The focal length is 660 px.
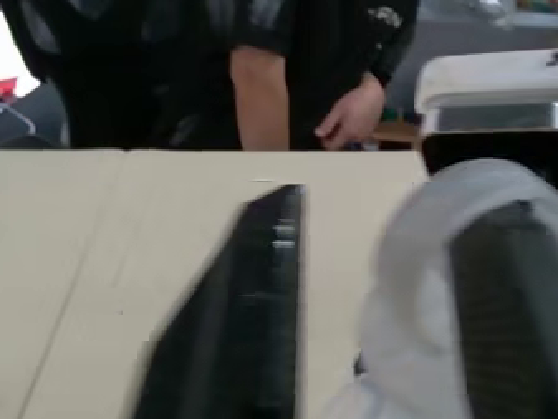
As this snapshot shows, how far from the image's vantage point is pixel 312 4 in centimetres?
102.8

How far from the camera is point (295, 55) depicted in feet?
3.477

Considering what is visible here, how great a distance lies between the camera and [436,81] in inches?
6.97

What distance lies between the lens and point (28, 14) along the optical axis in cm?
113.2

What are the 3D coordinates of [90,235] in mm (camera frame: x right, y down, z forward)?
(-160, 22, 567)

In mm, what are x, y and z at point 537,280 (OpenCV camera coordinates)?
(29, 8, 74)

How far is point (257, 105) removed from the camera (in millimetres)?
997

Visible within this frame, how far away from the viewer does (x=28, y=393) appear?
0.413 meters

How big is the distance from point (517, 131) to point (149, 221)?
1.519ft

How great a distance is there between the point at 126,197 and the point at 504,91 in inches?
19.74

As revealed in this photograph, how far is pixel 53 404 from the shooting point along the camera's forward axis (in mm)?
405

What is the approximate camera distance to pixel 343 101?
3.747 ft

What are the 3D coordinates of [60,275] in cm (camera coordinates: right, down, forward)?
(-16.8, 5.1, 51.7)

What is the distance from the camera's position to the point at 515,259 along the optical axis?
78mm
